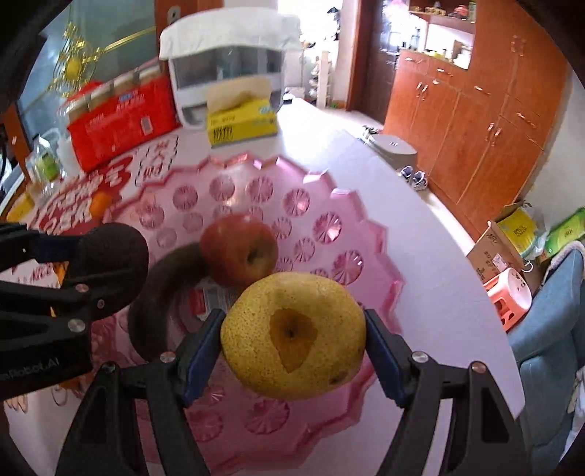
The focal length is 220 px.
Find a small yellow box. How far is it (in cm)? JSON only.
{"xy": [252, 119], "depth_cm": 35.5}
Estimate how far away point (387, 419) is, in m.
0.136
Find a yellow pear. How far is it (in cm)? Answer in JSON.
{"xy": [293, 334], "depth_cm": 9.3}
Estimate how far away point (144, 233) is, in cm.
19.8
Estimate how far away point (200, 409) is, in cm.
11.0
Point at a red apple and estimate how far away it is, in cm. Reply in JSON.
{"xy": [238, 246], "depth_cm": 16.2}
